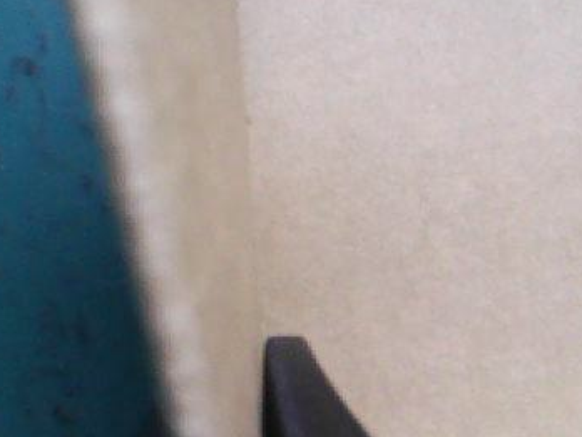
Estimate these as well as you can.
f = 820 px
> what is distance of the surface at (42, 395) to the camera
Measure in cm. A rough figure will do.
17 centimetres
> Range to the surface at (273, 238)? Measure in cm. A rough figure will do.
17 centimetres
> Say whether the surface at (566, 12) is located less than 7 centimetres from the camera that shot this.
no
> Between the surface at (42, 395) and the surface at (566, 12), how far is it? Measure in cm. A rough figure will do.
13 centimetres
